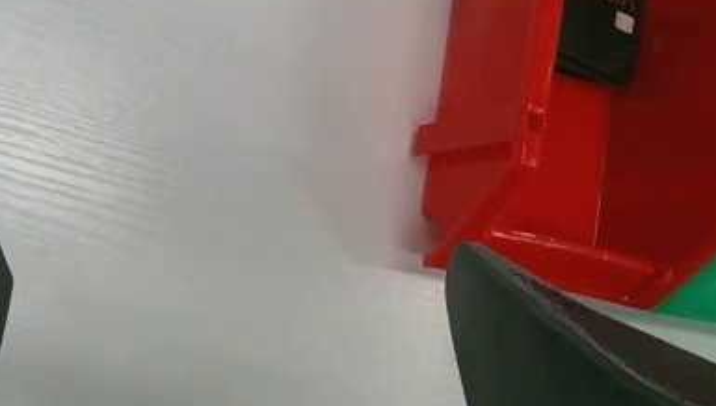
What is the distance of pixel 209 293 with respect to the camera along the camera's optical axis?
0.32 m

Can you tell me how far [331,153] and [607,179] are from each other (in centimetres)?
15.1

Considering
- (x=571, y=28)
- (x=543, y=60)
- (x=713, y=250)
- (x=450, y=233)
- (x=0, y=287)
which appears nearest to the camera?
(x=0, y=287)

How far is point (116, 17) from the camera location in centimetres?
30.8

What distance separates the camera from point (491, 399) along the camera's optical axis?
12.6 cm

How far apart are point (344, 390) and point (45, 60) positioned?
183 mm

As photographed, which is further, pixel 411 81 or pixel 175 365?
pixel 411 81

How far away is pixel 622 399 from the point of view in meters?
0.08

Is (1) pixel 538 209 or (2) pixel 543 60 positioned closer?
(2) pixel 543 60

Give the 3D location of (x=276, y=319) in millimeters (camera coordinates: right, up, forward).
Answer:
(-35, -48, 335)

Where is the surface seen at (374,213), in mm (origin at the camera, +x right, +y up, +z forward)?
(6, -4, 360)

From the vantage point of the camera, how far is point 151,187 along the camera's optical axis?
0.31 metres

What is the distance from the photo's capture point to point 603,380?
0.289 ft

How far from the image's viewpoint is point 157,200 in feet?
1.03

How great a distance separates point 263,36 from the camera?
1.108ft

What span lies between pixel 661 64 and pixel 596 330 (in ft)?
1.09

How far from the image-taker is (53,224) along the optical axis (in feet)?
0.96

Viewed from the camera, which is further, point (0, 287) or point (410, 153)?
point (410, 153)

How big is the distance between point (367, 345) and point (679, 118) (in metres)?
0.18

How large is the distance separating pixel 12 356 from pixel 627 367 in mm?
251

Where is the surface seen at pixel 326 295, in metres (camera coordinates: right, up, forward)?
(-0.015, -0.039, 0.347)

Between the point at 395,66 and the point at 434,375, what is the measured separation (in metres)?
0.14

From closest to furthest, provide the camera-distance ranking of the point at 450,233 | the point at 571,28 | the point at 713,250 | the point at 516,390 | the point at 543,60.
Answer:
the point at 516,390 < the point at 543,60 < the point at 450,233 < the point at 713,250 < the point at 571,28
